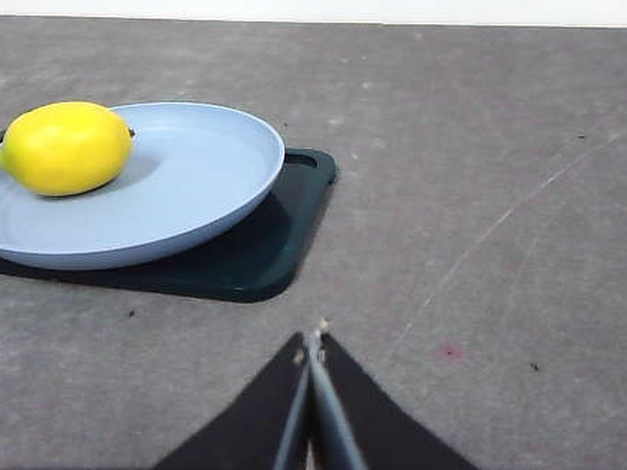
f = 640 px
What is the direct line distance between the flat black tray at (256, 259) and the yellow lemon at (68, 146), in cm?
Best guess: 13.5 centimeters.
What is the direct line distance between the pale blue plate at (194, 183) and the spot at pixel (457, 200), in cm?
Best guess: 17.0 centimeters.
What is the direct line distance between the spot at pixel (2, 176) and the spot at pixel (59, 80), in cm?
Best guess: 23.7 centimeters.
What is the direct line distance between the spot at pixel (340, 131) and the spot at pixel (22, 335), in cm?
Best guess: 28.0 centimeters.
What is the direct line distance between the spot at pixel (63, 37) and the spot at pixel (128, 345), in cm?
Best guess: 53.8 centimeters.
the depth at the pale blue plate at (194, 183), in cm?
41.7 centimeters or so.
